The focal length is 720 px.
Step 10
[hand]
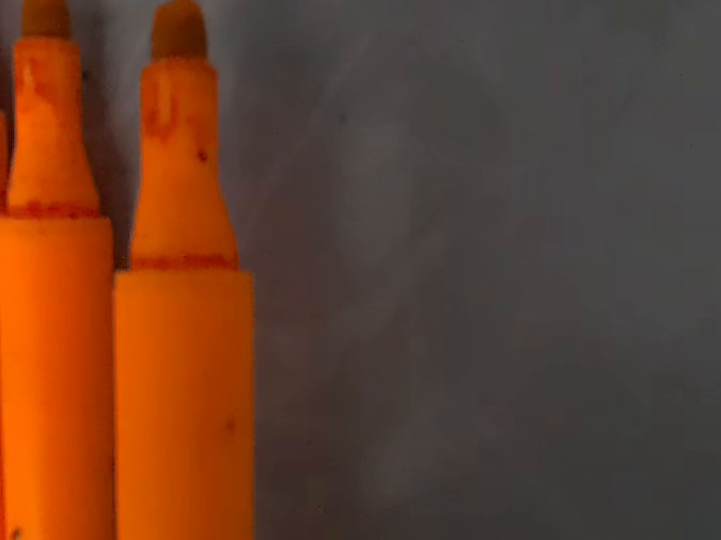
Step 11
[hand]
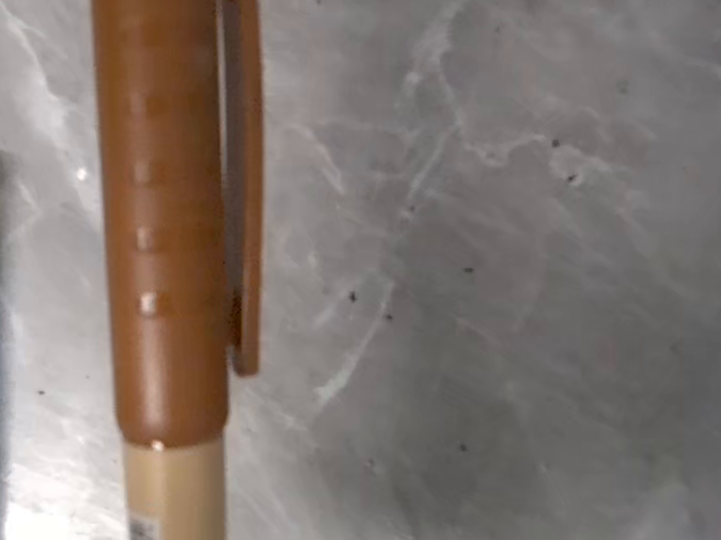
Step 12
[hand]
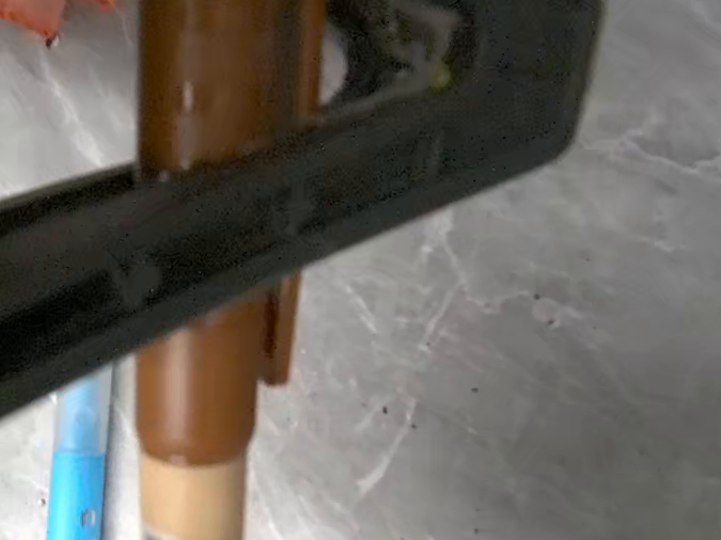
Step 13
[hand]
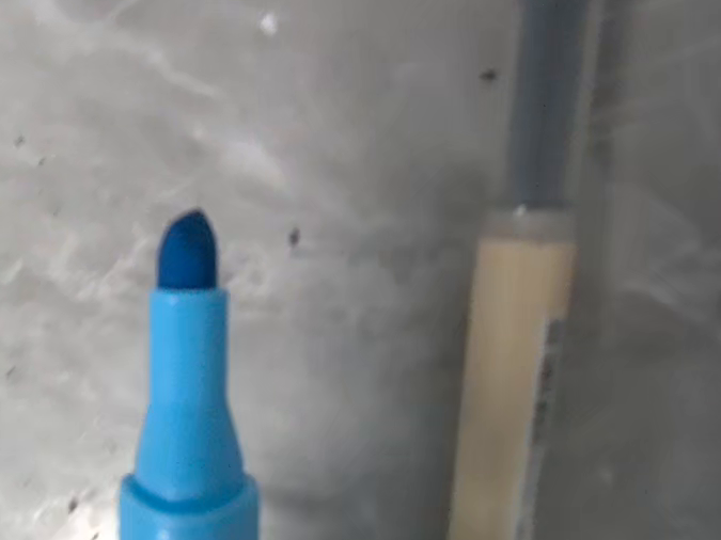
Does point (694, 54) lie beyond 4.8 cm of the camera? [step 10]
yes
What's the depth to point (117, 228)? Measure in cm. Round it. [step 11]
7 cm
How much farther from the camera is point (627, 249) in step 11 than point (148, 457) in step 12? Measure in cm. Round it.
8 cm
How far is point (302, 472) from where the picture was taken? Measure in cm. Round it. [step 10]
9 cm
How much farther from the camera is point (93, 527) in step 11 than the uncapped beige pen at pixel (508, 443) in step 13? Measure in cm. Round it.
4 cm
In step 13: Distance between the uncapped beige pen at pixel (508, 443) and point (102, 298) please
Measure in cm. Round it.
7 cm
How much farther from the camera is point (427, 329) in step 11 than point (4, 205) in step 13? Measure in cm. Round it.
3 cm
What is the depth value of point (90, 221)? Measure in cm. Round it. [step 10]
9 cm
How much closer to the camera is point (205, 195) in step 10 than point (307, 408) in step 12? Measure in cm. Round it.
12 cm
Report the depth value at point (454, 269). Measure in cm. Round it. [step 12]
20 cm
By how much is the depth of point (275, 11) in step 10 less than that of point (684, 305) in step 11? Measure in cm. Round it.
7 cm
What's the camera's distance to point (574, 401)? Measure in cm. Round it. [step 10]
9 cm
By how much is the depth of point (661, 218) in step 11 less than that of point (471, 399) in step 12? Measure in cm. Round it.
4 cm
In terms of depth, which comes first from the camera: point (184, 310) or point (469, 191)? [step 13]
point (184, 310)
